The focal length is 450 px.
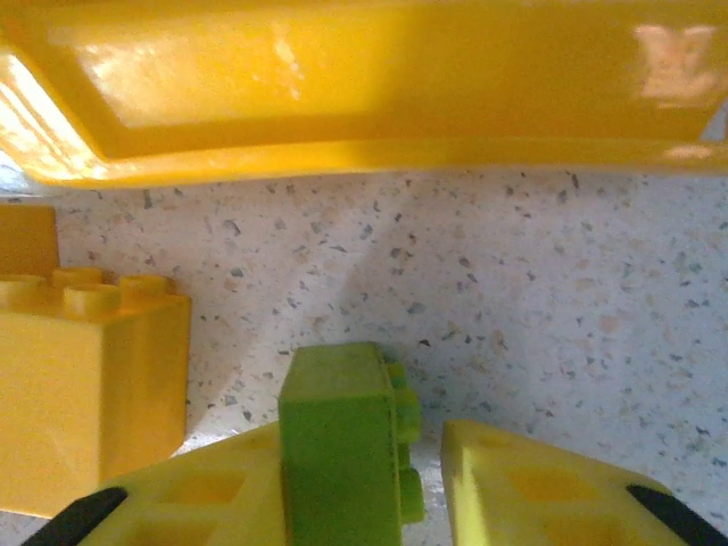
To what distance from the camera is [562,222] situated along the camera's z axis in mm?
96

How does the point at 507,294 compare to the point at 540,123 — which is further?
the point at 507,294

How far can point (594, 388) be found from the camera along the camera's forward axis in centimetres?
9.9

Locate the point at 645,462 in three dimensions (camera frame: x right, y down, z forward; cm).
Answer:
(6.4, 4.2, 10.0)

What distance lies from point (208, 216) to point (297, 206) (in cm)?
2.1

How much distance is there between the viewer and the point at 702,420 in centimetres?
9.8

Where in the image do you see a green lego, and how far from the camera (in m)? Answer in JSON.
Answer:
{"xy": [340, 432], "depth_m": 0.072}

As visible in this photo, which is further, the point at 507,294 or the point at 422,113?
the point at 507,294

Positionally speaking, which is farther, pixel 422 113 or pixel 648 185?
pixel 648 185

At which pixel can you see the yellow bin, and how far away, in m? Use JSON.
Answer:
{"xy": [364, 80], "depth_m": 0.058}

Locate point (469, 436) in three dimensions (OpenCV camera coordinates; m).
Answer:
(0.019, 0.029, 0.080)

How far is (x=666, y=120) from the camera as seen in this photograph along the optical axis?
61 millimetres

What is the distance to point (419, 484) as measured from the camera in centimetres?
8.3

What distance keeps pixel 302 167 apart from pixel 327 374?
3.9cm

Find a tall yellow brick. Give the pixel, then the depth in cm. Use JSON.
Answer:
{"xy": [91, 387], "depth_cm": 7.8}

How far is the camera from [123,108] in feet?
0.20

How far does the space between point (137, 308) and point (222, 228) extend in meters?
0.03

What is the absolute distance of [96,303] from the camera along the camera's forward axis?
0.271ft

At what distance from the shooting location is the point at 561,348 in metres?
0.10

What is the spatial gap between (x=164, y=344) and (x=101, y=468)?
0.03m
